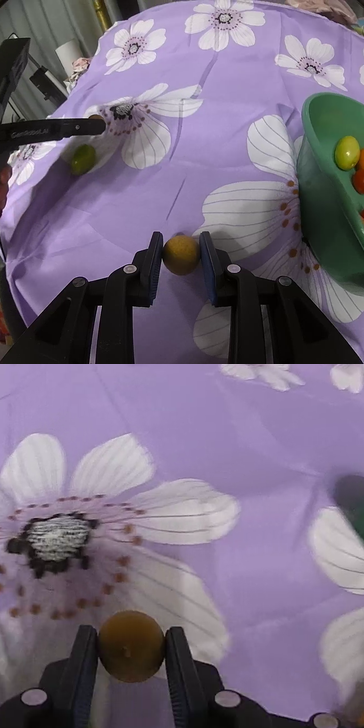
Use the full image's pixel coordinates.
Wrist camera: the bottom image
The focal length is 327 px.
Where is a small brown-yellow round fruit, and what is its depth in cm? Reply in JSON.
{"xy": [131, 645], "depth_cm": 10.9}
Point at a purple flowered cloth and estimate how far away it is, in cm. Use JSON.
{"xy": [80, 408], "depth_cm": 29.3}
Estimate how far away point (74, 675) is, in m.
0.088
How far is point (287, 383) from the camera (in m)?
0.452
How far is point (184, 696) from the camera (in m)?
0.081
